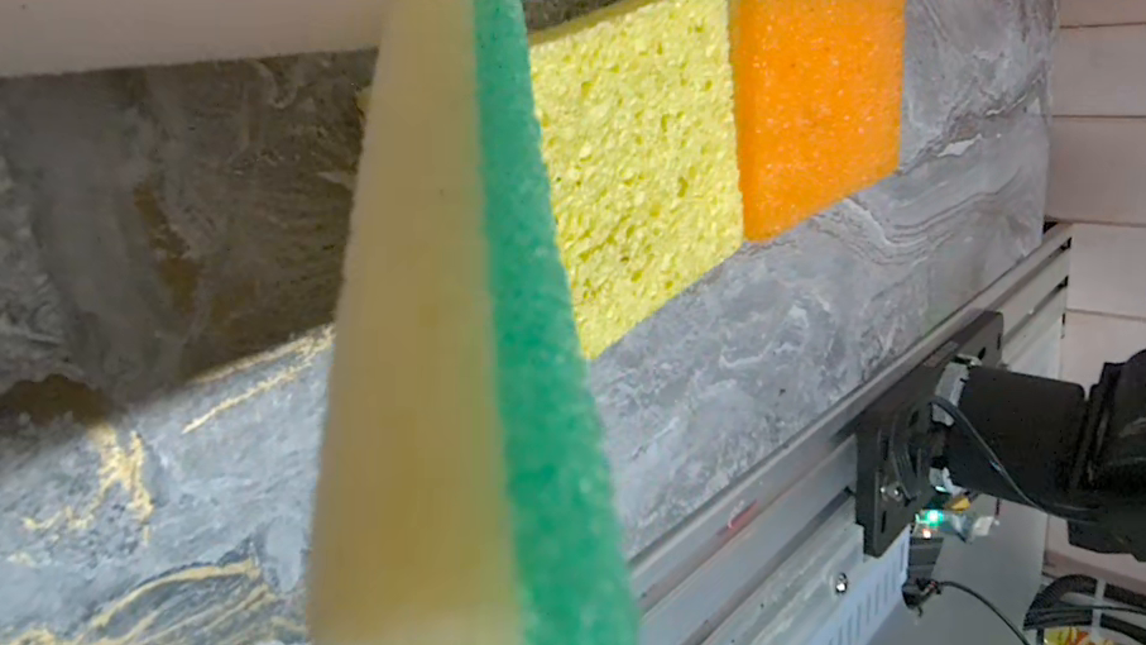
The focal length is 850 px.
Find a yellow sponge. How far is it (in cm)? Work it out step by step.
Position in the image: (634, 68)
Edge pixels: (623, 3), (668, 298)
Size in the image = sqrt((668 - 623)**2 + (298 - 3)**2) = 298 px
Real size ~ 7.6 cm
Distance = focal length * real size / size in the image = 850 * 7.6 / 298 = 21.7 cm
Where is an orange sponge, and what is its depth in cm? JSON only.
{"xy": [811, 37], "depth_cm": 26.9}
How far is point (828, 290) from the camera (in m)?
0.346
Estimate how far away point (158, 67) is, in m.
0.142
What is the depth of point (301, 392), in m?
0.170
